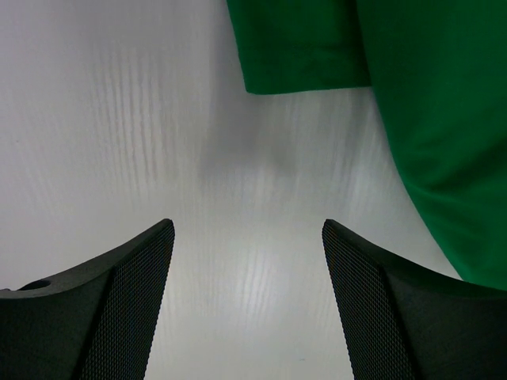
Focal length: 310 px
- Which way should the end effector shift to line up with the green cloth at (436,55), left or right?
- From what I can see, right.
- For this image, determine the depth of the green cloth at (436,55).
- Somewhere near 12.1 centimetres.
